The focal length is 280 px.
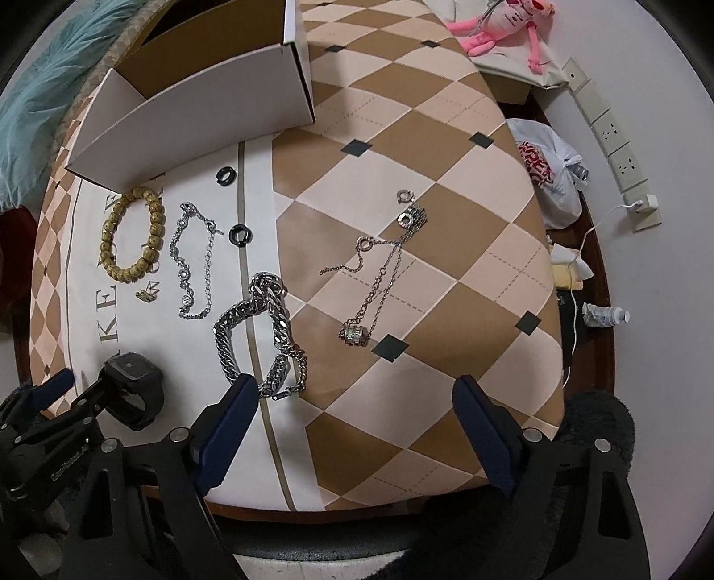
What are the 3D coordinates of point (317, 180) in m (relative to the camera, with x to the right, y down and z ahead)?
(-0.022, -0.072, 0.149)

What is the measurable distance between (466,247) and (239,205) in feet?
0.448

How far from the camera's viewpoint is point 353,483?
0.459ft

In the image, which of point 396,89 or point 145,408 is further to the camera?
point 396,89

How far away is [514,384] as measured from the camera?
137 millimetres

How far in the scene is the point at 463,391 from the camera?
0.097m

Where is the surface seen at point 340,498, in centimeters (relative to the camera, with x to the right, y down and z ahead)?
(-0.9, 12.1, 14.0)

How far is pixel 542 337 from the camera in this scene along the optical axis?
13.7cm

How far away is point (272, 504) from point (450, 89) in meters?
0.317

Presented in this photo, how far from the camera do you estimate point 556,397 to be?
13.5 cm

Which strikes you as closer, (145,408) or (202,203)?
(145,408)

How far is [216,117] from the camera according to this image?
121 mm

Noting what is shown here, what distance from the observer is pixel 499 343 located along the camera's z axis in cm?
13.9

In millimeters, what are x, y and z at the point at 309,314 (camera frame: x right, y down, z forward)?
(-24, 6, 146)

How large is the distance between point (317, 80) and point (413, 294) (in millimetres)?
173

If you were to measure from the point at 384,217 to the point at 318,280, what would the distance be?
5.0 cm

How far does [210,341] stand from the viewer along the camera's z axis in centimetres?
14.8

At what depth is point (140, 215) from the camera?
15.6 centimetres

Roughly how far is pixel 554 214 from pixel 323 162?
59.7cm

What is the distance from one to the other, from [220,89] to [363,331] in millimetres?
156
